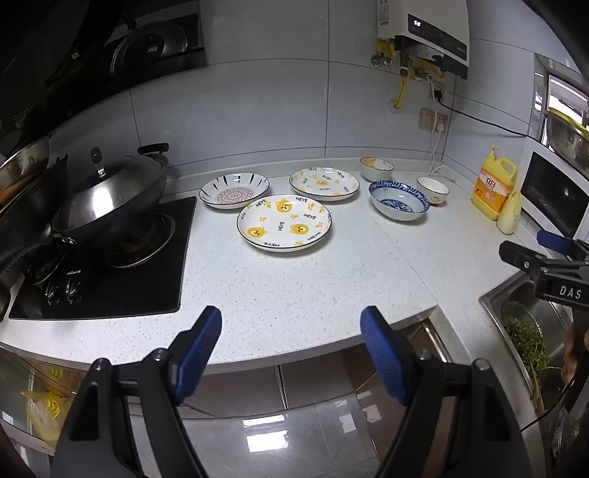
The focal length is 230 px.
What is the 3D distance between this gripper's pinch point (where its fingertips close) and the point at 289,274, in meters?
0.257

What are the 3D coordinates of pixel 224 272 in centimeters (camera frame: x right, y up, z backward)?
(-12.2, -4.5, -39.1)

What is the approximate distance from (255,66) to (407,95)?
529 mm

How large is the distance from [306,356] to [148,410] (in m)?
0.286

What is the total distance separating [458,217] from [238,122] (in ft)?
2.324

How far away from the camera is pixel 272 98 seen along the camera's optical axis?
0.540 m

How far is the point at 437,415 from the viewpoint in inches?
1.66

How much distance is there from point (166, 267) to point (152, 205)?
0.129 metres

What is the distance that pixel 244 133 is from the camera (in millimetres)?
592

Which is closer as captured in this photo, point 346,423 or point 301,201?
point 301,201

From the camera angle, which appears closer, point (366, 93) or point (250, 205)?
point (250, 205)

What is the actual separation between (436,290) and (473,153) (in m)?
0.683

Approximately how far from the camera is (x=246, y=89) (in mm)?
504

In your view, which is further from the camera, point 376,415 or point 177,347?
point 376,415

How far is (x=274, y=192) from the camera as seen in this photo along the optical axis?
615mm

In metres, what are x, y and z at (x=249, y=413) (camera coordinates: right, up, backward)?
(-0.170, -0.669, -0.720)

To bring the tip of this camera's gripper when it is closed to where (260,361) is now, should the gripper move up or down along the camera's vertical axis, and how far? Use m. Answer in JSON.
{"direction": "down", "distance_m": 0.123}

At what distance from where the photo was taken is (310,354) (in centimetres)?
30.1

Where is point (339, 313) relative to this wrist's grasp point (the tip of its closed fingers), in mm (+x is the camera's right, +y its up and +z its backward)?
(73, -65, -196)

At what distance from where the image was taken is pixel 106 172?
31.3cm

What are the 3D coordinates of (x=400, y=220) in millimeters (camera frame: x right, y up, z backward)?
(259, 66, -492)

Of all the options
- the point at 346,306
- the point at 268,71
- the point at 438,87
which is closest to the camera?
the point at 346,306

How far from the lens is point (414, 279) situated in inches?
14.62

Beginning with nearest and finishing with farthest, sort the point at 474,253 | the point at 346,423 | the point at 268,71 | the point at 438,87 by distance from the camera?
the point at 474,253 → the point at 268,71 → the point at 438,87 → the point at 346,423

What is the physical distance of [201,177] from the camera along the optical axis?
632mm

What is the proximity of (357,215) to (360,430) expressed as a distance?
3.014ft

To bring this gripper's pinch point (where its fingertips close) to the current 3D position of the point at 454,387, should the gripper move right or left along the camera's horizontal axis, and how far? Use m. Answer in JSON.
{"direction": "right", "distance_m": 0.060}
